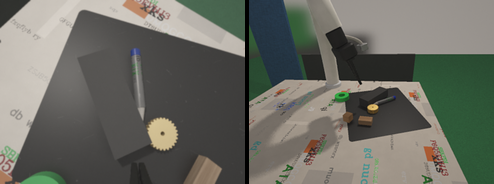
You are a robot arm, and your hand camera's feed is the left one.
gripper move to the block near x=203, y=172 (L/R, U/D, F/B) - right by 3.9 inches, down by 2.4 inches, forward by 3.2 inches
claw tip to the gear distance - 4.3 inches
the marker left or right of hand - right
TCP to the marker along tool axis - 4.8 inches
